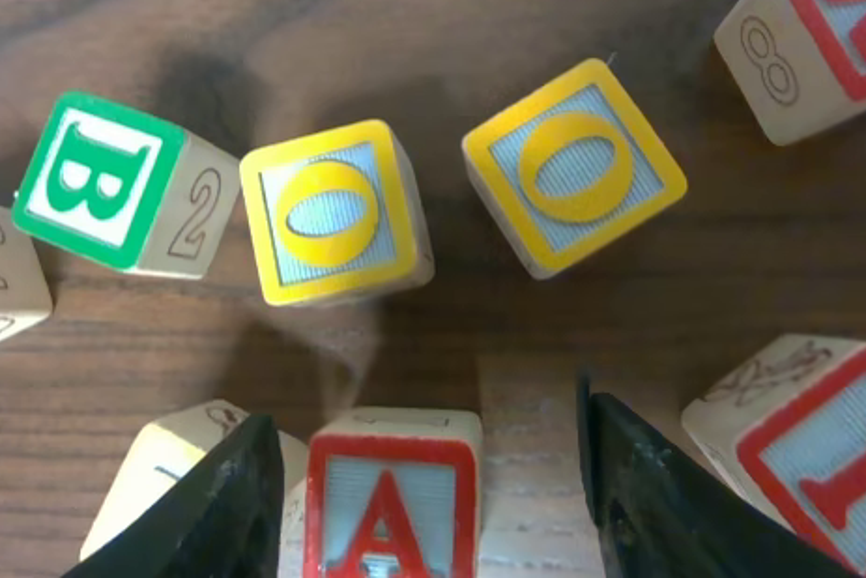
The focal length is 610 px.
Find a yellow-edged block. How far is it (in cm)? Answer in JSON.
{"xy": [575, 173], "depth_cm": 10.7}
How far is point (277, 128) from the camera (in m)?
0.15
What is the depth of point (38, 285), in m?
0.15
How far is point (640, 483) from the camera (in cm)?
7.7
